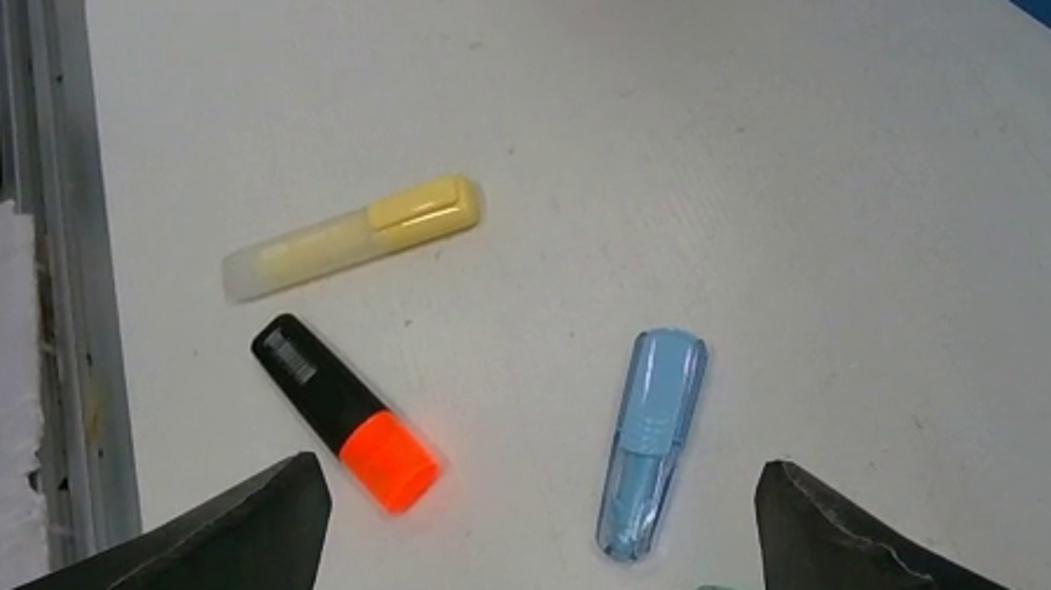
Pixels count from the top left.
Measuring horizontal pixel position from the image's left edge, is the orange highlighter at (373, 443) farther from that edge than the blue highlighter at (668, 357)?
no

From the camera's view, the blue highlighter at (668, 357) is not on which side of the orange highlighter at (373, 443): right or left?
left

